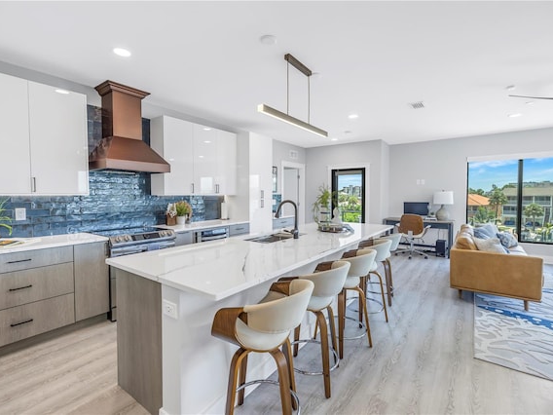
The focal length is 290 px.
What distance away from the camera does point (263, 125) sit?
5.12 metres

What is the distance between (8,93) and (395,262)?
6.02 metres

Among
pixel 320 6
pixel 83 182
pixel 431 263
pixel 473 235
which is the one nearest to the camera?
pixel 320 6

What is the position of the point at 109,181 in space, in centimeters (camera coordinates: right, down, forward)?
(-210, -32, 364)

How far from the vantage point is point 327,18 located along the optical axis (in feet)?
6.85

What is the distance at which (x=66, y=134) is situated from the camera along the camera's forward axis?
3003 mm

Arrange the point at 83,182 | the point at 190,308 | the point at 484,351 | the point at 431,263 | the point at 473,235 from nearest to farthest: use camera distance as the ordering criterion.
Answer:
the point at 190,308 < the point at 484,351 < the point at 83,182 < the point at 473,235 < the point at 431,263

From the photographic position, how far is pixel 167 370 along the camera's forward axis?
1.61 metres

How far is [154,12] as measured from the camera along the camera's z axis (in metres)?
2.00

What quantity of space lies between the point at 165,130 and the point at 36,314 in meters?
2.52

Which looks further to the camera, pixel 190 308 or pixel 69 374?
pixel 69 374

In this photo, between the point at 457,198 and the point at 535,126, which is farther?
the point at 457,198

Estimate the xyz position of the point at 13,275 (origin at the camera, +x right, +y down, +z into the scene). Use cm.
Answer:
(-223, 57, 245)

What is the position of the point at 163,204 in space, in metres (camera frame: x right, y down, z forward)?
(-1.68, -0.05, 4.30)

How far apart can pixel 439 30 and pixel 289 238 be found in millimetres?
2109

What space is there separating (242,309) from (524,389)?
2145mm

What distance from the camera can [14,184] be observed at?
2654 mm

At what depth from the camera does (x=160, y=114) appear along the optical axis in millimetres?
4097

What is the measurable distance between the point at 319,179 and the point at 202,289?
634cm

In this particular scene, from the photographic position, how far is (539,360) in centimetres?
237

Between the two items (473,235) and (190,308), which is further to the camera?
(473,235)

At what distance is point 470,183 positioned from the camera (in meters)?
6.40

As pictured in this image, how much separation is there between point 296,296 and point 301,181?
6.24m
